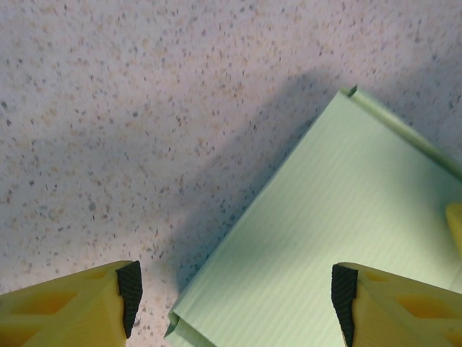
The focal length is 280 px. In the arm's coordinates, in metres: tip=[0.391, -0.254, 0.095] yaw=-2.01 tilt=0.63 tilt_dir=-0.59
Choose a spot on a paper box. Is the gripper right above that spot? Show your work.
Paper box: at (339, 216)
Spot straight below the gripper: (224, 257)
Offset right in the image: about 0.057 m
Offset up in the image: about 0.020 m
Image right, in the arm's axes = (cos(yaw), sin(yaw)) = (cos(-2.01), sin(-2.01)) = (-0.425, -0.905)
Image up, in the arm's axes = (-sin(yaw), cos(yaw)) = (0.905, -0.425)
Move = offset right * image right + offset up * image up = 0.057 * (-0.425, -0.905) + 0.020 * (0.905, -0.425) = (-0.006, -0.060) m
Target = tip + move = (0.391, -0.254) + (-0.006, -0.060) = (0.385, -0.314) m
Distance to move = sqrt((-0.006)^2 + (-0.060)^2) = 0.060 m
Lined up (within 0.02 m)? 0.060 >= 0.02, so no
